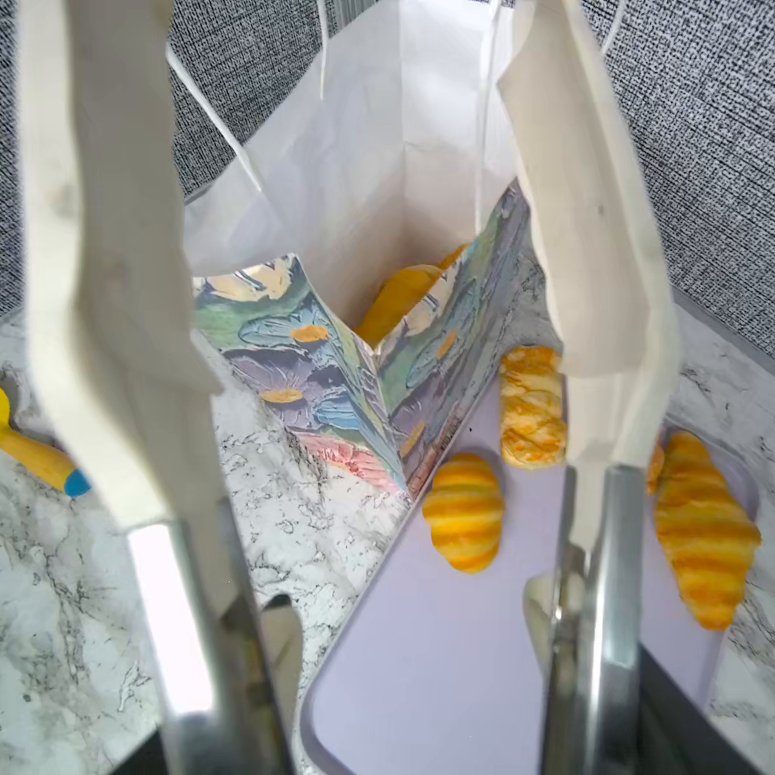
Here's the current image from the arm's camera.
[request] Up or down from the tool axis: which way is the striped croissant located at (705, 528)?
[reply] down
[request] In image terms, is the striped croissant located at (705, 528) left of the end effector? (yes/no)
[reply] no
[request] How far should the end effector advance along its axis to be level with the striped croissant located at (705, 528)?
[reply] approx. 19.6 centimetres
